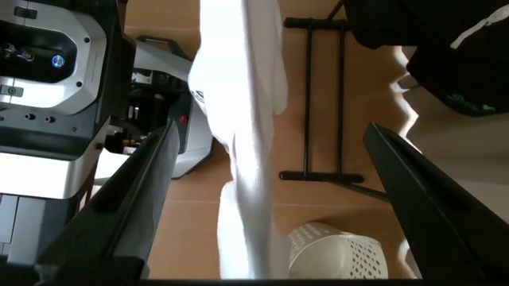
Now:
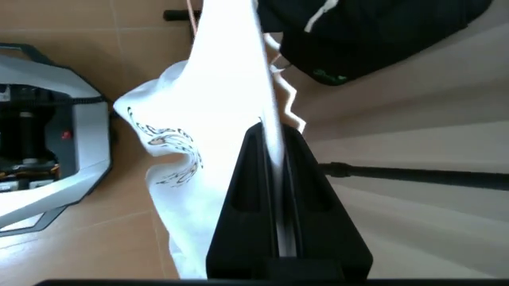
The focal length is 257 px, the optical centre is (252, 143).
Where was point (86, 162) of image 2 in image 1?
[192, 145]
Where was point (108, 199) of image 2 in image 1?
[202, 182]
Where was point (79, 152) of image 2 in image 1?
[189, 135]
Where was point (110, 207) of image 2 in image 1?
[201, 190]
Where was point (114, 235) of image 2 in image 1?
[199, 215]
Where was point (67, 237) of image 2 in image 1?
[164, 205]
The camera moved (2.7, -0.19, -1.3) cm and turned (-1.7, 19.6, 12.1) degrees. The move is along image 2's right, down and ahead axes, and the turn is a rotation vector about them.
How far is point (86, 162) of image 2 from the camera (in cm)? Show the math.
Match in image 1: (192, 145)
Lens distortion: small
With the camera's turn undone = (192, 145) rotated by (1.7, -19.6, -12.1) degrees = (89, 162)
Disparity in x = 89 - 86 = 3 px, too small to triangulate
Depth ≈ 85.2 cm
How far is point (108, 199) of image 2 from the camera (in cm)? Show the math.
Match in image 1: (202, 182)
Lens distortion: small
With the camera's turn undone = (202, 182) rotated by (1.7, -19.6, -12.1) degrees = (112, 200)
Disparity in x = 112 - 108 = 4 px, too small to triangulate
Depth ≈ 108.6 cm
